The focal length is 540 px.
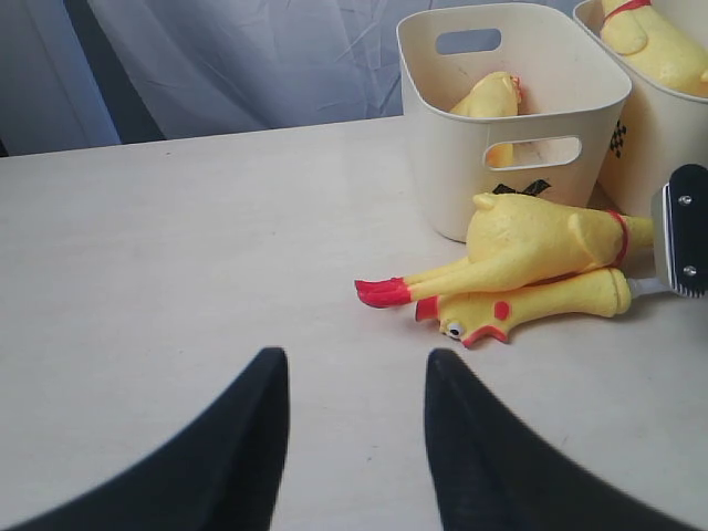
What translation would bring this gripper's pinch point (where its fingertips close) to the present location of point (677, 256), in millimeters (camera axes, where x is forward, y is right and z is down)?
(199, 186, -23)

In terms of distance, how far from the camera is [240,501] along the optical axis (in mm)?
77

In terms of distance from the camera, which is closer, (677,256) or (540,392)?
(677,256)

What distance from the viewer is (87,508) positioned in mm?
62

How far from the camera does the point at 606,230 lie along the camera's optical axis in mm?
439

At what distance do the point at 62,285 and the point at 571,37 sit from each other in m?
0.56

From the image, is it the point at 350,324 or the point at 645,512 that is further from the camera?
the point at 350,324

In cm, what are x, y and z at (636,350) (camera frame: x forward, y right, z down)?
(43.4, 22.4, 8.6)

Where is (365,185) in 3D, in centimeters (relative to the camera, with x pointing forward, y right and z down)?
(61.9, 1.5, -6.3)

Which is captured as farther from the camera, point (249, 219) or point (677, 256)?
point (249, 219)

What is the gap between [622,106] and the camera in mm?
446

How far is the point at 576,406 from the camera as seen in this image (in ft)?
1.32

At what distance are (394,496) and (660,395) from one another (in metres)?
0.21

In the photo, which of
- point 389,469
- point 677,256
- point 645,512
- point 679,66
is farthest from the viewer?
point 679,66

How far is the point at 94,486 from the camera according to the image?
38.0 centimetres

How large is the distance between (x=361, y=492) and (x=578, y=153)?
1.034 ft

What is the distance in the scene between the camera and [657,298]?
471 mm

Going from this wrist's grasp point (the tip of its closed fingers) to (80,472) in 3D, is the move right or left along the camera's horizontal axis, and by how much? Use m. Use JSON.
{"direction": "left", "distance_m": 0.194}

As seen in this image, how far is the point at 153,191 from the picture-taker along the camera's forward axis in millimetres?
634

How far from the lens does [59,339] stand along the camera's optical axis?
48.0 cm

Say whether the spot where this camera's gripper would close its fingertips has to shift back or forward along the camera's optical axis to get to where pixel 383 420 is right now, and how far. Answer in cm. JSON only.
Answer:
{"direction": "forward", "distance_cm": 28.2}

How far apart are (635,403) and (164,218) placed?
1.565 ft

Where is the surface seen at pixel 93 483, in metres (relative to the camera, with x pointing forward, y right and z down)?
(0.382, -0.180, 0.169)

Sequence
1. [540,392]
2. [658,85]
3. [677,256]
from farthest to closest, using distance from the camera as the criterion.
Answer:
1. [658,85]
2. [540,392]
3. [677,256]

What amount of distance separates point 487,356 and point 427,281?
0.258 ft

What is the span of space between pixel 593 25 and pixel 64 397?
0.63m

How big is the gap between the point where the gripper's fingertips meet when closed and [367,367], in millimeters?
324
